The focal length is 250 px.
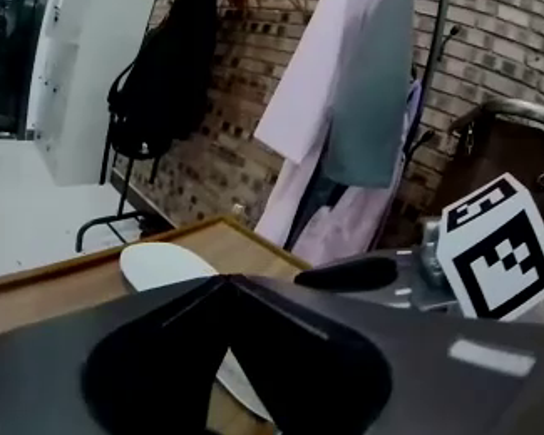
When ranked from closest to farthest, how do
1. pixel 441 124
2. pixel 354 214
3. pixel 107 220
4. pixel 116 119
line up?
1. pixel 354 214
2. pixel 441 124
3. pixel 116 119
4. pixel 107 220

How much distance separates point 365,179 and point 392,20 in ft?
0.927

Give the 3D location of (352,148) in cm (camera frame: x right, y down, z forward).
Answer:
(13.7, -11.2, 41.3)

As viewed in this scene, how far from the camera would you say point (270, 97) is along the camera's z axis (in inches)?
37.69

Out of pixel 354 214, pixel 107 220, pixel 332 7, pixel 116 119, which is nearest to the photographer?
pixel 332 7

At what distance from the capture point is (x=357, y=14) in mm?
395

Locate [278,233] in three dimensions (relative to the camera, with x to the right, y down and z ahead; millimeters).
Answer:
(18, 41, 665)

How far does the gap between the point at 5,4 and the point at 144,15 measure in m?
1.326

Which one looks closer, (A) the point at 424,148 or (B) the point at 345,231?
(B) the point at 345,231

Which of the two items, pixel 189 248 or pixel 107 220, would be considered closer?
pixel 189 248

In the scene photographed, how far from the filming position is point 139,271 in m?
0.303

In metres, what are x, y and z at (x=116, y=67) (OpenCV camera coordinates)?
(-0.945, -0.901, 1.171)

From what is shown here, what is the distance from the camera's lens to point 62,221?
1130 millimetres

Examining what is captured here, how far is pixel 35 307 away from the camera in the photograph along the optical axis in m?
0.203

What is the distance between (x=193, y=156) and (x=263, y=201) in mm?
457

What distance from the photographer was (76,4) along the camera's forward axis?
29.83 inches

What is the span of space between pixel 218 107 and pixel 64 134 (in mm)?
1019

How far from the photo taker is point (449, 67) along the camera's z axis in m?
0.660

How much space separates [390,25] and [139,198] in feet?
5.194

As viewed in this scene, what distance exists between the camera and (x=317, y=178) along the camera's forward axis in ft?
2.067

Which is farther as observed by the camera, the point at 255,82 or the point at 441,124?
the point at 255,82

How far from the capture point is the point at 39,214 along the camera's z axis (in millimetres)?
1063

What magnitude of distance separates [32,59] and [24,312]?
2.373m
